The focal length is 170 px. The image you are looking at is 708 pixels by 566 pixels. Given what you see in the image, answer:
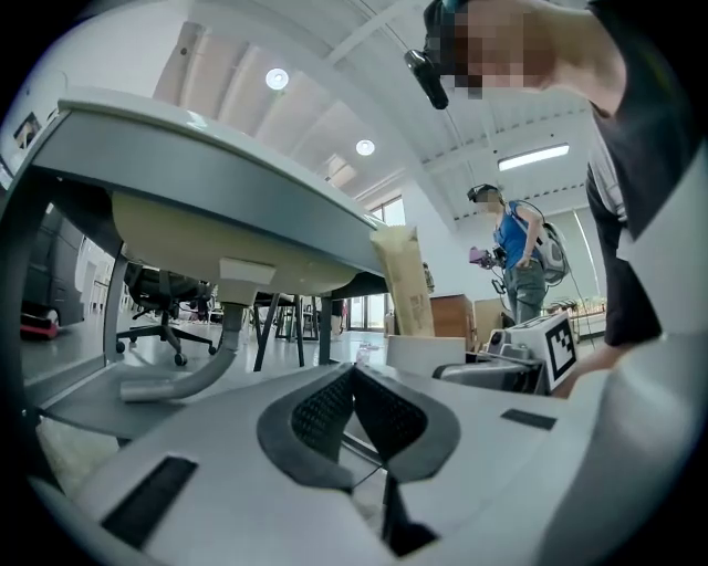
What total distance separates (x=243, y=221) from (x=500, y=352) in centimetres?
31.1

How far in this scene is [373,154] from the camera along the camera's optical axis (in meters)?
4.285

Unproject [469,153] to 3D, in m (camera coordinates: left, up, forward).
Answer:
(-1.537, 1.705, 1.619)

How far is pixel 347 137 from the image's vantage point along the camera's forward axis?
12.478 ft

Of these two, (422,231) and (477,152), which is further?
(422,231)

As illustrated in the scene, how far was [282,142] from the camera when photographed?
396.6 centimetres

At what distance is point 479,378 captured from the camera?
10.1cm

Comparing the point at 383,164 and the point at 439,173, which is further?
the point at 383,164

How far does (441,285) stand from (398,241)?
152.75 inches

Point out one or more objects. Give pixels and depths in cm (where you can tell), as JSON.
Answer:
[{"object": "sink", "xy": [221, 239], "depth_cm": 17.2}, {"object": "grey drain pipe", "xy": [189, 380]}, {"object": "office chair", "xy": [160, 304]}]

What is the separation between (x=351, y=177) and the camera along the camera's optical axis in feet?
16.864

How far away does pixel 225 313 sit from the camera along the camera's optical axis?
25.8 cm

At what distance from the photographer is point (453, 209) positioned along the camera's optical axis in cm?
308.3

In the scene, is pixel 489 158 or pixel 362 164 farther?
pixel 362 164

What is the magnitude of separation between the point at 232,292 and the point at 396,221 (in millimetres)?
5340

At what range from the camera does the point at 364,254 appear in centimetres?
26.5

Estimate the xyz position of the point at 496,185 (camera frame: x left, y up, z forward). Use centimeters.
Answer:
(-254.7, 172.4, 219.4)

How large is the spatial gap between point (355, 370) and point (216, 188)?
198 mm
